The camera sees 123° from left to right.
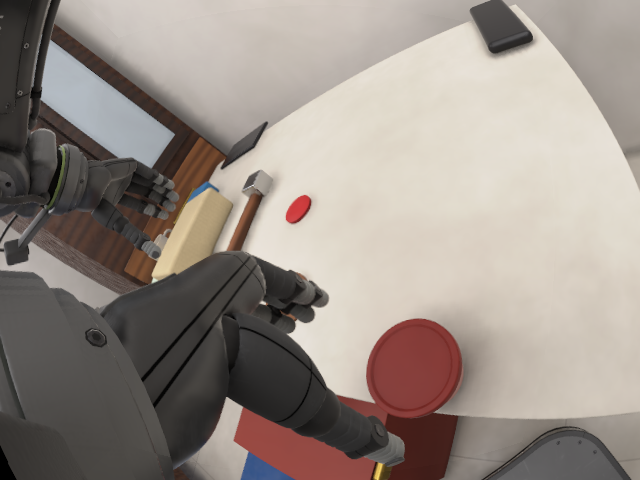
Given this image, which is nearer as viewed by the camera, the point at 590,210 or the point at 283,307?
the point at 283,307

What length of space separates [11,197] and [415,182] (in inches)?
16.97

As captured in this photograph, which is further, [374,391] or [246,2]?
[246,2]

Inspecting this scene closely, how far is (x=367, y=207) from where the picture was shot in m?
0.42

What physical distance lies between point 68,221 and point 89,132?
34.3cm

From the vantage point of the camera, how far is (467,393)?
0.677 feet

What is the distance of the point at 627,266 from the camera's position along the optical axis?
0.498 ft

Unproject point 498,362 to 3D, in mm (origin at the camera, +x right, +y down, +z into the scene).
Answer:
(148, 101, 202)

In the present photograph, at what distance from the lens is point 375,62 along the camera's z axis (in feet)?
2.69

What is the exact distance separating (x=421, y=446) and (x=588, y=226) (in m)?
0.63

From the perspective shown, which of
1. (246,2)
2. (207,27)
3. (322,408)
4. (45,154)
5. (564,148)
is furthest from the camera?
(207,27)

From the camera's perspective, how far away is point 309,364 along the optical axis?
0.268 feet

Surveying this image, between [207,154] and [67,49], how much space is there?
0.83 metres

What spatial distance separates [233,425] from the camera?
1.39 metres

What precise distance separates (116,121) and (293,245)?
98.1 cm

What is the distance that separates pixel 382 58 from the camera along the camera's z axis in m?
0.80

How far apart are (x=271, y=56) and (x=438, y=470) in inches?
55.50

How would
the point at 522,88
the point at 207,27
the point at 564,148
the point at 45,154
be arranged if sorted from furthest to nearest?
the point at 207,27
the point at 522,88
the point at 564,148
the point at 45,154

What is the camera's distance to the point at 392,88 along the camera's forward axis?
0.55m

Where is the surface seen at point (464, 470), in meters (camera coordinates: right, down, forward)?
(0.439, 0.701, 0.643)

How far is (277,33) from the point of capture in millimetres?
794

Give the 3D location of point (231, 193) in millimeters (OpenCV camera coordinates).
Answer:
(-271, -142, 880)

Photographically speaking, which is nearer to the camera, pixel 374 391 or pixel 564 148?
pixel 374 391
